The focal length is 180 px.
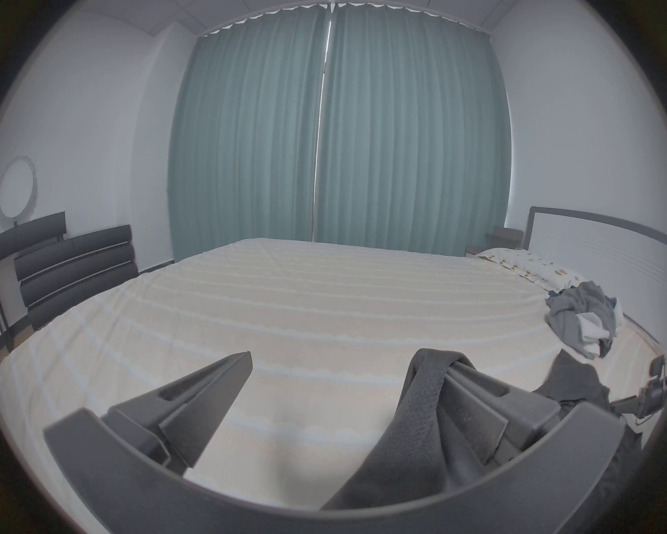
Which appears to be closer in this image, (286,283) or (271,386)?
(271,386)

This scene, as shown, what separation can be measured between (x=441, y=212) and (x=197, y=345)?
1614 millimetres

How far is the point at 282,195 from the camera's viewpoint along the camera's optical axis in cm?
138.0

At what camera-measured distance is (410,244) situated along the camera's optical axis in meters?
1.390

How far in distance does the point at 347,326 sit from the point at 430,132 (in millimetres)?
1581

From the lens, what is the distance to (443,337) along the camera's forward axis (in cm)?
28.4

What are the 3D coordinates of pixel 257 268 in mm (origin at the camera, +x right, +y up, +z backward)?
(-251, -3, -579)

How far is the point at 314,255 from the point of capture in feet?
2.576

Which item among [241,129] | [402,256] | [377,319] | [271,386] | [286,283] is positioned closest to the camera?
[271,386]

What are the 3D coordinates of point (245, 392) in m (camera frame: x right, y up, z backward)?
(-0.100, -0.143, -0.168)

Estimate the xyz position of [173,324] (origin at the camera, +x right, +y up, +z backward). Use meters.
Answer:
(-0.286, -0.103, -0.251)

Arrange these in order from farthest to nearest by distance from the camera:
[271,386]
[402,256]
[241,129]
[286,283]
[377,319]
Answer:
[241,129] > [402,256] > [286,283] > [377,319] > [271,386]

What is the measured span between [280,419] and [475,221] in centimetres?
180.0

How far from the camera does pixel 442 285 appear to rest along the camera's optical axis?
0.532 m

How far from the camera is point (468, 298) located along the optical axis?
446 millimetres

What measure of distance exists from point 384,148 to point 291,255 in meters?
1.100

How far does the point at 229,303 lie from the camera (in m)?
0.350

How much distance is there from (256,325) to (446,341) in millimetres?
337

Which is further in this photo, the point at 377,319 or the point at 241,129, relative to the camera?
the point at 241,129

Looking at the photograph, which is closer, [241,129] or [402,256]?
[402,256]

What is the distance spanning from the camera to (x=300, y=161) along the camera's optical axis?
1.282 meters

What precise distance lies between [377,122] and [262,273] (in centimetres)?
138.6

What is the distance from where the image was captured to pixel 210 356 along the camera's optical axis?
0.682 feet
